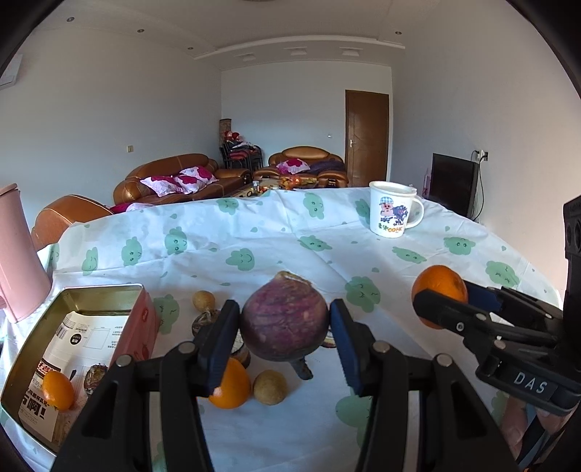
<question>Let me check the distance from the small brown fruit at x=270, y=386 to the printed white mug at x=392, y=208. (in inches) A rough figure will do. Number only.</question>
<answer>14</answer>
<question>Let me check the distance from the spot at x=438, y=149 to the round purple root vegetable at x=285, y=320. (in inches) A rough figure will do. Number only.</question>
<answer>126</answer>
<question>Let me check the distance from the small yellow fruit at x=203, y=299 to the spot at x=221, y=65. (in inches) A rough figure will do. Number only.</question>
<answer>199</answer>
<question>Let me check the distance from the cloth-covered table at x=254, y=232 to the spot at x=382, y=101. (in inches) A rough figure will do. Number only.</question>
<answer>181</answer>
